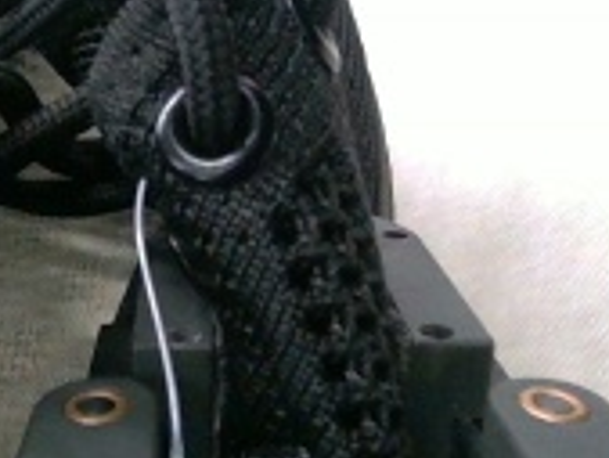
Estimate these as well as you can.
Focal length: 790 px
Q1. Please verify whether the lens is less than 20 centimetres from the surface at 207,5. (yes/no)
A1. yes

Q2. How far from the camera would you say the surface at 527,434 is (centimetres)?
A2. roughly 7.1 centimetres

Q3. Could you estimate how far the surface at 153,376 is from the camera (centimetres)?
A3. roughly 7.4 centimetres

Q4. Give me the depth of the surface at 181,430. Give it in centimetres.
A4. roughly 7.3 centimetres

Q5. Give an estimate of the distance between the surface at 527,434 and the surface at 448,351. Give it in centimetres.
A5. roughly 1.2 centimetres

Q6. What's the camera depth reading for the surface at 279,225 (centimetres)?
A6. roughly 7.8 centimetres

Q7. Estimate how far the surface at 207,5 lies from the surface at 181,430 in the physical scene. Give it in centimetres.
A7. roughly 4.0 centimetres

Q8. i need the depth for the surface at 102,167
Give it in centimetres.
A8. roughly 9.1 centimetres

